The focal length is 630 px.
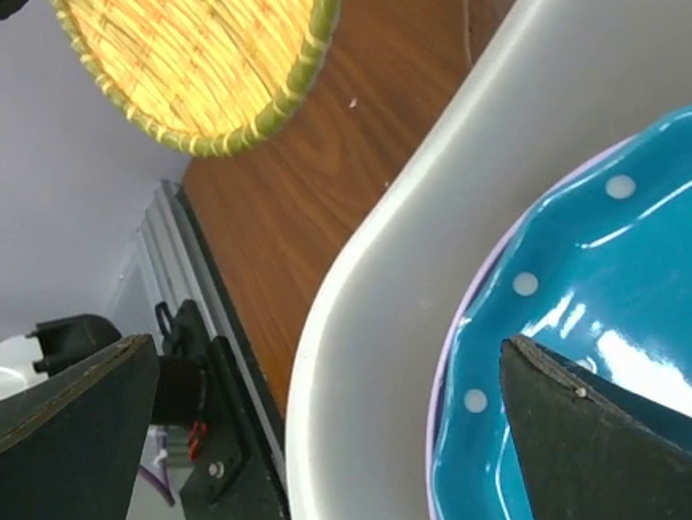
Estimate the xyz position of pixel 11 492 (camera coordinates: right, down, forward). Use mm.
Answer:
(-45, 31, 81)

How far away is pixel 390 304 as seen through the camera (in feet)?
0.768

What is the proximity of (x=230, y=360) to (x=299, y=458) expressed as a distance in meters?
0.343

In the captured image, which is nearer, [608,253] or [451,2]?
[608,253]

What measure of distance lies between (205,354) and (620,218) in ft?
1.491

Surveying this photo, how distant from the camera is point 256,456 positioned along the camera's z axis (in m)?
0.500

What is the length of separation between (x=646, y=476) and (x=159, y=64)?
0.229m

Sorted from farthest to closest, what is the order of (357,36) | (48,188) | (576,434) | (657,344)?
(48,188), (357,36), (657,344), (576,434)

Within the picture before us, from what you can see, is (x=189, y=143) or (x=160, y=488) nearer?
(x=189, y=143)

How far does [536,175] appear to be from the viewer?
0.220 m

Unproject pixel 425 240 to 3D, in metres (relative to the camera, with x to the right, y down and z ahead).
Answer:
(0.028, -0.007, 0.226)

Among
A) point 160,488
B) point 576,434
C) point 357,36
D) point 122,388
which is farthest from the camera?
point 160,488

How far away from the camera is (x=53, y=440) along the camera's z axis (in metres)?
0.093

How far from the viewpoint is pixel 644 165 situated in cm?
18.6

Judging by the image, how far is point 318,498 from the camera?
0.215m

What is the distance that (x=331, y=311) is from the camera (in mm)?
230

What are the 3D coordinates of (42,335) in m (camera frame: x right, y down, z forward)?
(-0.245, 0.061, 0.498)

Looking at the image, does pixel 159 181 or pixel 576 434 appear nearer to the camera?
pixel 576 434

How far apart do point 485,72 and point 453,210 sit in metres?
0.047

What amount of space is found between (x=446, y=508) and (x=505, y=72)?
14.5cm

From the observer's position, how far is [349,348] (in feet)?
0.761

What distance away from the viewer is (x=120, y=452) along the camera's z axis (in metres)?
0.122

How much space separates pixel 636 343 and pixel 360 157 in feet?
1.033
